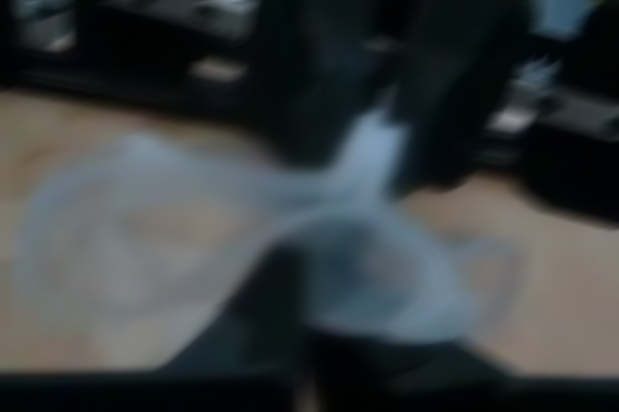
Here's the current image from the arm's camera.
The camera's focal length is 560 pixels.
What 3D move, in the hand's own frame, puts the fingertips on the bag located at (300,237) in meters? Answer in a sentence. That's 0.001m to the left, 0.007m up and 0.006m back.
